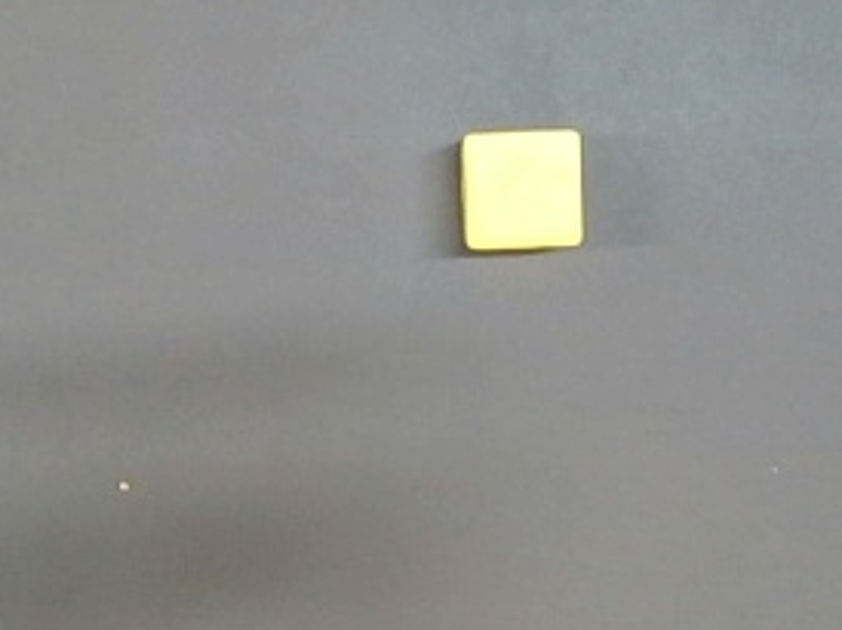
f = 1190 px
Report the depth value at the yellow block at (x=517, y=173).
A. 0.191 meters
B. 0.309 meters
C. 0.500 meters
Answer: C
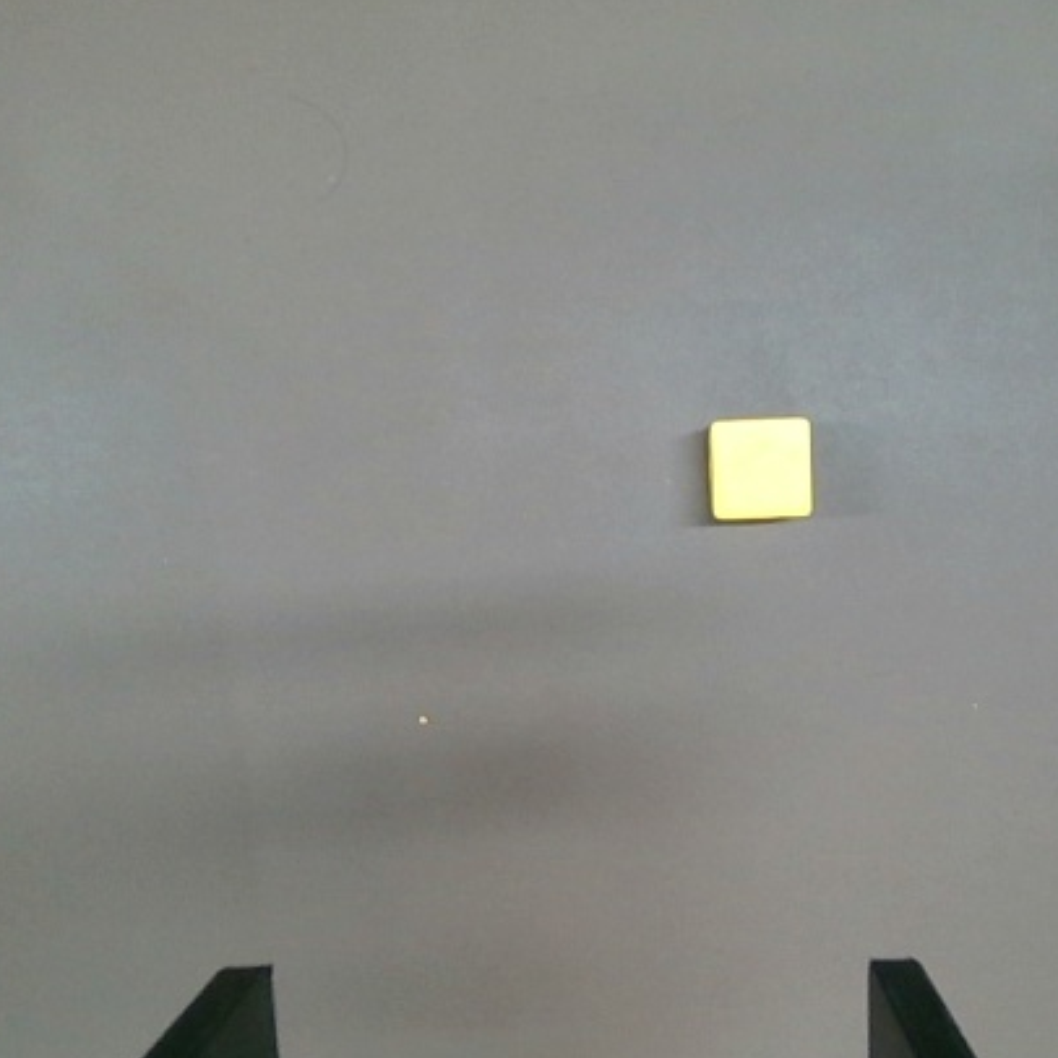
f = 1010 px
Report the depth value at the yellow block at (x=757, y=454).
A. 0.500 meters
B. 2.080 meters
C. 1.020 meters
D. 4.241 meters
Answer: A
